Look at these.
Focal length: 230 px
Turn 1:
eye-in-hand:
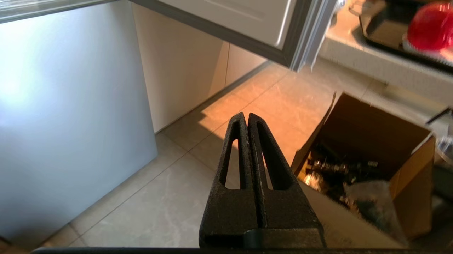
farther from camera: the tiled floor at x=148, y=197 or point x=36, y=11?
the tiled floor at x=148, y=197
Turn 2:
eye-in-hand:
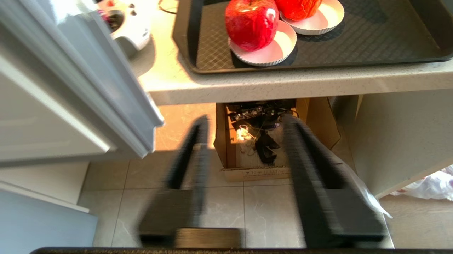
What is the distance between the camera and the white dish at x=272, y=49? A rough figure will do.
around 36 centimeters
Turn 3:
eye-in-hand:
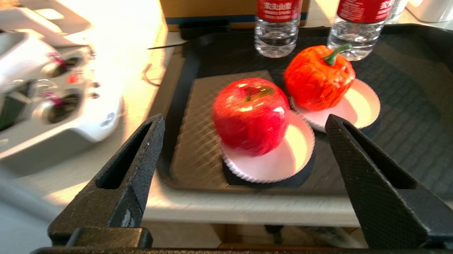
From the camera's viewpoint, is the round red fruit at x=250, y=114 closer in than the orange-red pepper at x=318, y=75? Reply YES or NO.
YES
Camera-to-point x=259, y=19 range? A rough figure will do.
around 35 centimeters
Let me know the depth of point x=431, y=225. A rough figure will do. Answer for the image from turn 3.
around 7 centimeters
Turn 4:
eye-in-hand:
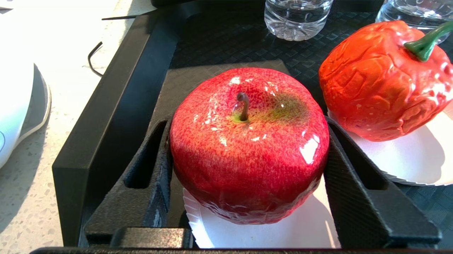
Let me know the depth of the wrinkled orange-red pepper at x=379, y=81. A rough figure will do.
around 13 centimeters
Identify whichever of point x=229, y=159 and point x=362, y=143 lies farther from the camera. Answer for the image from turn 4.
point x=362, y=143
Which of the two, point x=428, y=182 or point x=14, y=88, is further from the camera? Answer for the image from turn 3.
point x=14, y=88
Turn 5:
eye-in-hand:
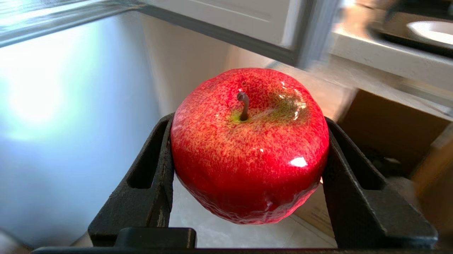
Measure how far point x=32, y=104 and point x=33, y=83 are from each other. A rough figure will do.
around 6 centimeters
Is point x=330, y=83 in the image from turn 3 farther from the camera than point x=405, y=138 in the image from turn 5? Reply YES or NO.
NO
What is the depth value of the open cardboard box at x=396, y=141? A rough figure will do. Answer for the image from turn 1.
around 99 centimeters
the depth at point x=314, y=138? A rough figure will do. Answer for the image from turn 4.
around 8 centimeters
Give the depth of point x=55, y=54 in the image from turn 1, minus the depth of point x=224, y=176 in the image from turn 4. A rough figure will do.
50 centimeters
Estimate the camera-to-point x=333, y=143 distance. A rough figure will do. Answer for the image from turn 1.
around 120 centimeters
